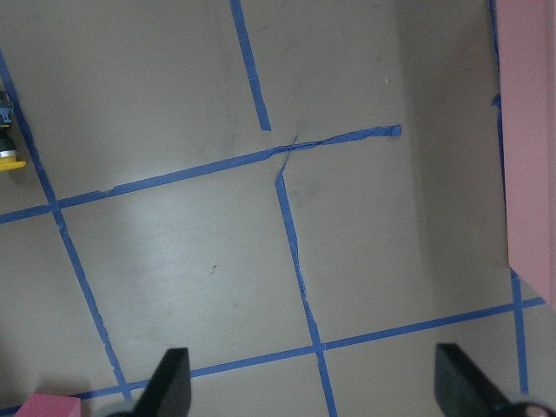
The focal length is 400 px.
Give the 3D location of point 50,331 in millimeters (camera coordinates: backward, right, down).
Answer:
(-472, -268, 143)

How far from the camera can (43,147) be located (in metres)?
0.419

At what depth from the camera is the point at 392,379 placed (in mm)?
483

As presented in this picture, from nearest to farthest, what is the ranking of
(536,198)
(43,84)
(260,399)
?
(536,198), (43,84), (260,399)

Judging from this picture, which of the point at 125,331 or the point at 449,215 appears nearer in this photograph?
the point at 449,215

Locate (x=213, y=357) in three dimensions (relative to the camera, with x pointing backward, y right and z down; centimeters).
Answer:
(-47.9, -7.8, 17.5)

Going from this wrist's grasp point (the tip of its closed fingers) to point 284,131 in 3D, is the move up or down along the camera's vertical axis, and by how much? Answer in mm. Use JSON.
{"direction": "up", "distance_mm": 138}

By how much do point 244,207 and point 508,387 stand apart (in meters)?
0.386

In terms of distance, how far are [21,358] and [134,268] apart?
18.8 centimetres

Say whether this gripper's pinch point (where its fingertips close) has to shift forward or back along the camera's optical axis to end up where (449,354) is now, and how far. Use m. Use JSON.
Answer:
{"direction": "back", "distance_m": 0.026}

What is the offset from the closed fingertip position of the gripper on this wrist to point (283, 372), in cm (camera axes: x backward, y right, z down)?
(-32.2, -0.7, 13.7)

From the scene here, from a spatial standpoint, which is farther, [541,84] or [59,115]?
[59,115]

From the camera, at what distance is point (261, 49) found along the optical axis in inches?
15.54

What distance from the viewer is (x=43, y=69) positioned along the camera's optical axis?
401mm

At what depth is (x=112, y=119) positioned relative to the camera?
41.2 cm

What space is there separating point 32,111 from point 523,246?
0.517 meters

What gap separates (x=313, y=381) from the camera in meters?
0.485

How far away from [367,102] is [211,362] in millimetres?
345

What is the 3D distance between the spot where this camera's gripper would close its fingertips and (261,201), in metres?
0.282

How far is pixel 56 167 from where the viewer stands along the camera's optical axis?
425 millimetres

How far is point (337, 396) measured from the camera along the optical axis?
490mm

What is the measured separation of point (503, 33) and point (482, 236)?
20.6cm

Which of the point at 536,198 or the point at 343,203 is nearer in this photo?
the point at 536,198

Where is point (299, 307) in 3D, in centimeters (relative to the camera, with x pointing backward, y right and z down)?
(-46.2, 2.3, 11.1)

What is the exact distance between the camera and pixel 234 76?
401 millimetres

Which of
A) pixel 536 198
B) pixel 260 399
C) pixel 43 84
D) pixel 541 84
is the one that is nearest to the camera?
pixel 541 84

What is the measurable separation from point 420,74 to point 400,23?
5.2 cm
